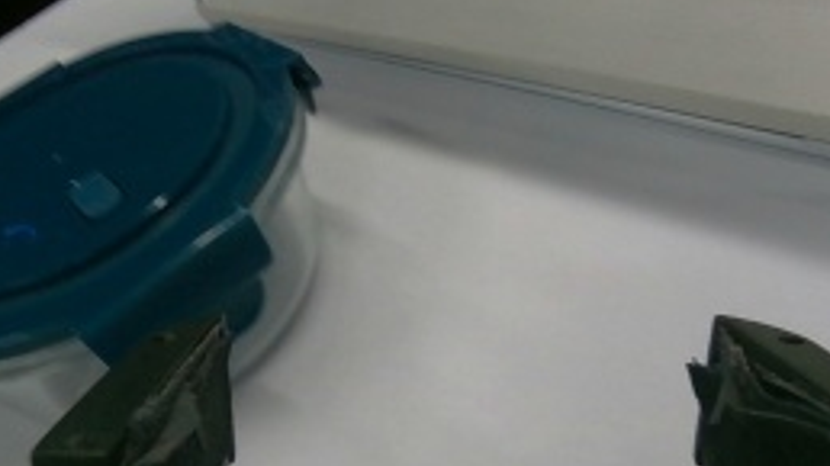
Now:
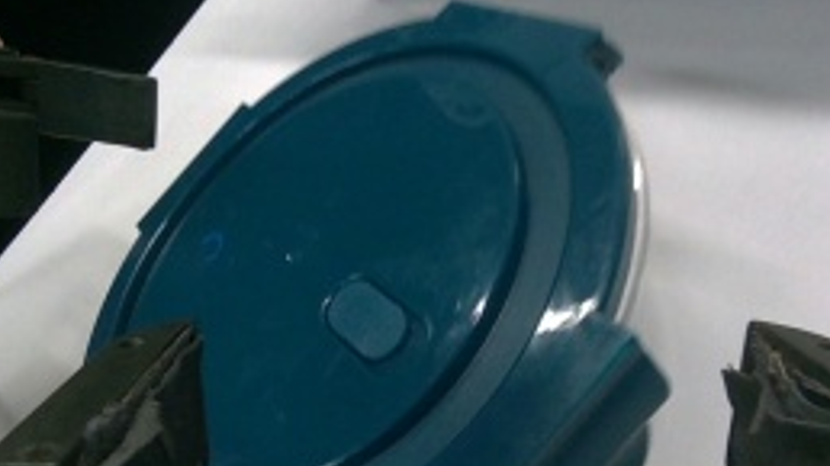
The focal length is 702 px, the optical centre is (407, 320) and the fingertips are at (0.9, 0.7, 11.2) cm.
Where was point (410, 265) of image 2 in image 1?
[135, 168]
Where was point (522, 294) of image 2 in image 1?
[199, 190]
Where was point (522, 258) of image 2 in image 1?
[208, 172]
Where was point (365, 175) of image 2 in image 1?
[125, 113]
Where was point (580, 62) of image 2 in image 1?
[284, 73]
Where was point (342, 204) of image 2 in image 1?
[104, 129]
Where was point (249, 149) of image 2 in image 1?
[56, 93]
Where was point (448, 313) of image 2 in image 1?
[149, 195]
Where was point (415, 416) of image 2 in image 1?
[107, 247]
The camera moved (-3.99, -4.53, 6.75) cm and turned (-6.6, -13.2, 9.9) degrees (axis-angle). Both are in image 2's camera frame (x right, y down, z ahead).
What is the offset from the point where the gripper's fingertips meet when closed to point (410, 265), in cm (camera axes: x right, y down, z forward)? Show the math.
Same point in image 1: (135, 168)
Lens distortion: small
Without the rotation = (135, 168) rotated by (6.6, 13.2, -9.9) degrees = (276, 128)
Disparity in y = 128 − 265 = -137 px
Pixels from centre = 128 − 320 = -192 px
Depth = (focal length × move down − pixels from centre × move ahead) ÷ disparity = (702 × (-4.53) − (-192) × 6.75) ÷ (-137) = (-3180.06 − (-1296)) ÷ (-137) = -1884.06 ÷ (-137) = 13.8 cm
Right of the camera = (x − centre x) × depth ÷ focal length = (410 − 407) × 13.8 ÷ 702 = 0.1 cm
Down from the camera = (y − centre y) × depth ÷ focal length = (265 − 320) × 13.8 ÷ 702 = -1.1 cm
Offset = (right, down, depth) − fingertips = (0.1, -1.1, 13.8) − (0.9, 0.7, 11.2) = (-0.8, -1.8, 2.6) cm
Between the fingers? no
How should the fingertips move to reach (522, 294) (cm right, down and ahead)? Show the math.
Same point in image 1: (199, 190)
Lens distortion: small
Without the rotation = (199, 190) rotated by (6.6, 13.2, -9.9) degrees = (337, 136)
Disparity in x = 337 − 522 = -185 px
Pixels from centre = 337 − 407 = -70 px
Depth = (focal length × move right − pixels from centre × move ahead) ÷ disparity = (702 × (-3.99) − (-70) × 6.75) ÷ (-185) = (-2800.98 − (-472.5)) ÷ (-185) = -2328.48 ÷ (-185) = 12.6 cm
Right of the camera = (x − centre x) × depth ÷ focal length = (522 − 407) × 12.6 ÷ 702 = 2.1 cm
Down from the camera = (y − centre y) × depth ÷ focal length = (294 − 320) × 12.6 ÷ 702 = -0.5 cm
Offset = (right, down, depth) − fingertips = (2.1, -0.5, 12.6) − (0.9, 0.7, 11.2) = (1.2, -1.2, 1.4) cm
Between the fingers? no
